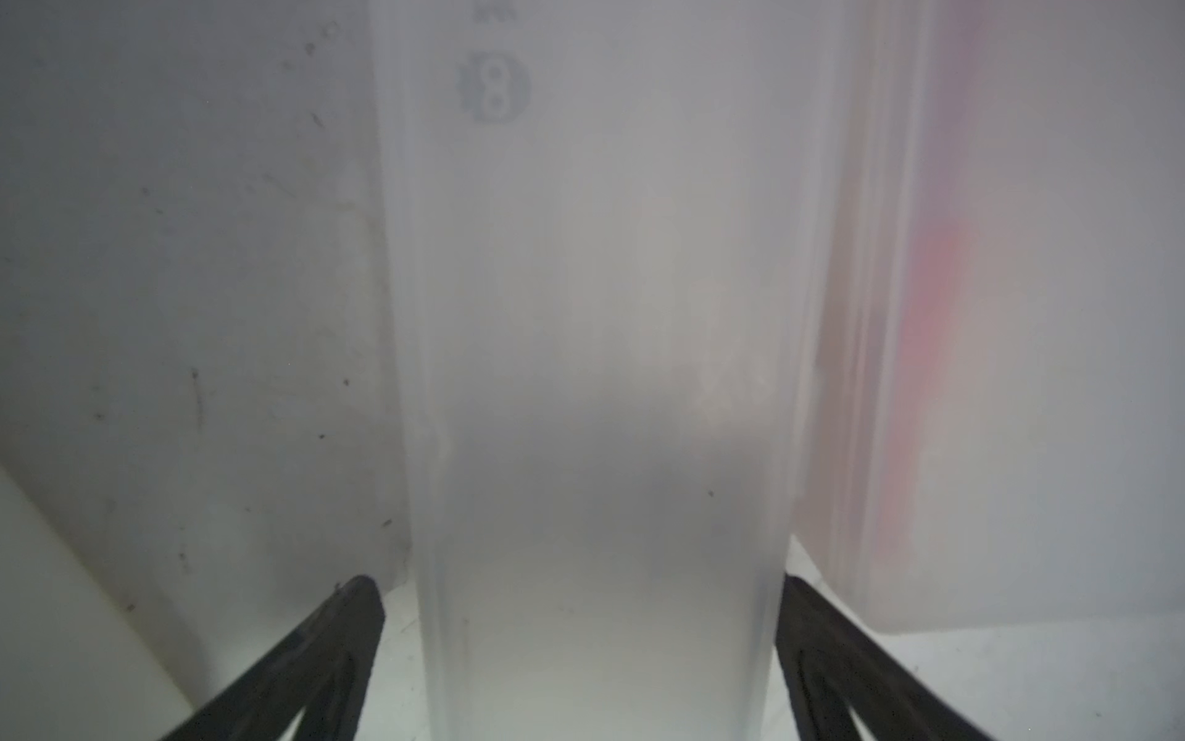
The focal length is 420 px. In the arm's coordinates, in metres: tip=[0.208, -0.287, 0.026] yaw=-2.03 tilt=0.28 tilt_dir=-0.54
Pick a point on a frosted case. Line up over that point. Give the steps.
Frosted case: at (615, 611)
Where the gripper would land: (582, 576)
Error right in the image ≈ 0.008 m
Error up in the image ≈ -0.009 m
Image right, in the arm's axes = (cos(yaw), sin(yaw)) = (cos(-2.03), sin(-2.03)) = (-0.443, -0.896)
Image up, in the arm's axes = (-sin(yaw), cos(yaw)) = (0.896, -0.443)
Move = error right * image right + error up * image up = 0.008 * (-0.443, -0.896) + (-0.009) * (0.896, -0.443) = (-0.012, -0.003) m
Target = tip + move = (0.208, -0.287) + (-0.012, -0.003) = (0.196, -0.290) m
Distance to move = sqrt((-0.012)^2 + (-0.003)^2) = 0.012 m
Lined up to begin with (within 0.02 m)? 0.012 < 0.02, so yes
